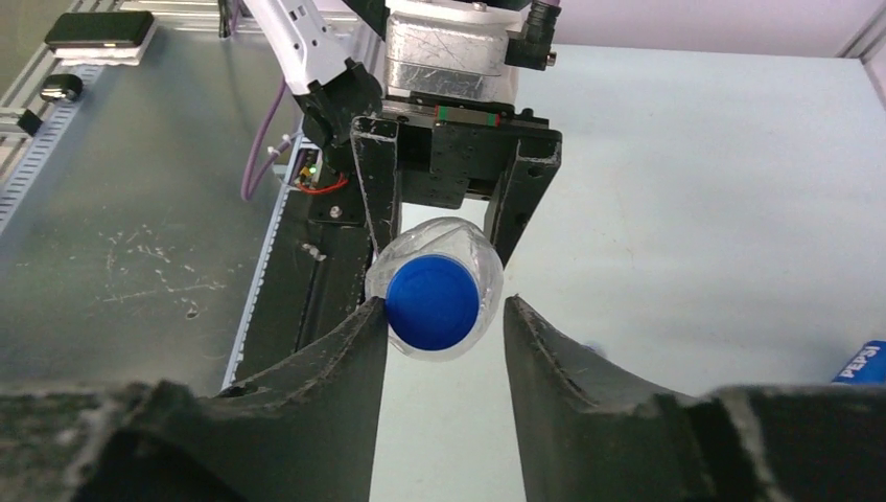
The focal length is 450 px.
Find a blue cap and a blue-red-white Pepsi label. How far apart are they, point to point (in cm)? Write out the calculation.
Blue cap: pixel (432, 303), depth ≈ 13.8 cm
Blue-red-white Pepsi label: pixel (862, 370), depth ≈ 43.1 cm
Gap in the image plane ≈ 41.9 cm
Depth gap = 43.1 - 13.8 = 29.3 cm
Distance = √(gap in the image plane² + depth gap²) = √(41.9² + 29.3²) = 51.1 cm
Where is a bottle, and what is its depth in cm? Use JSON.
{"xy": [435, 274], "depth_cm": 13.9}
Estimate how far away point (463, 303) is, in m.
0.138
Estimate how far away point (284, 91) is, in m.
0.668
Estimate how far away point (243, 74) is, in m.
0.687
